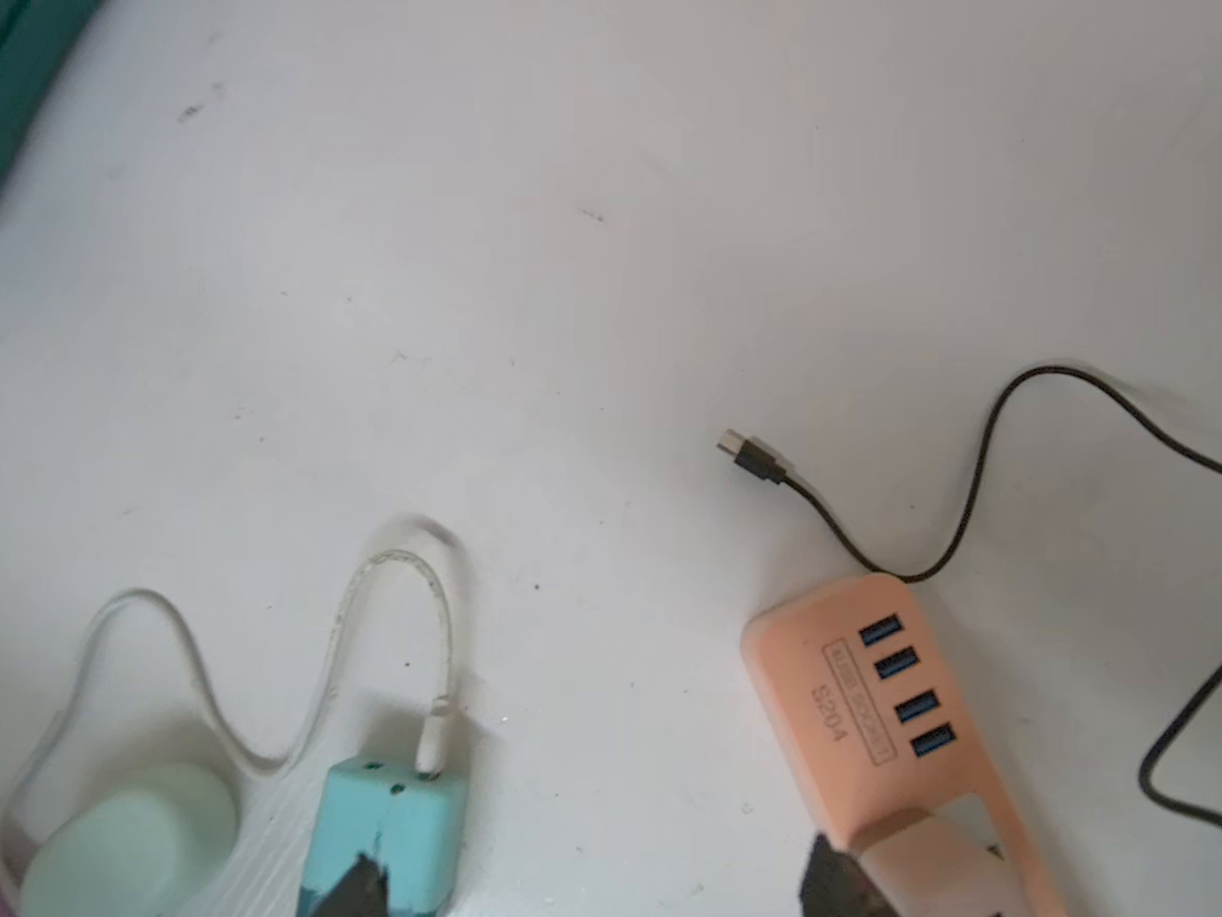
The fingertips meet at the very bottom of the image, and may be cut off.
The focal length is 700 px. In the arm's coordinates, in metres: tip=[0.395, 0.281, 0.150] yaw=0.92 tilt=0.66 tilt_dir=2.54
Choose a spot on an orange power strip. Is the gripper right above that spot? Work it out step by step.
Orange power strip: at (785, 651)
Where the gripper would land: (609, 758)
Offset right in the image ≈ 0.052 m
Offset up in the image ≈ 0.033 m
Image right, in the arm's axes = (cos(yaw), sin(yaw)) = (cos(0.92), sin(0.92)) = (0.606, 0.796)
Image up, in the arm's axes = (-sin(yaw), cos(yaw)) = (-0.796, 0.606)
Move = offset right * image right + offset up * image up = 0.052 * (0.606, 0.796) + 0.033 * (-0.796, 0.606) = (0.005, 0.061) m
Goal = tip + move = (0.395, 0.281) + (0.005, 0.061) = (0.400, 0.342) m
Length of the move = sqrt(0.005^2 + 0.061^2) = 0.061 m
Lined up (within 0.02 m)? 0.061 >= 0.02, so no
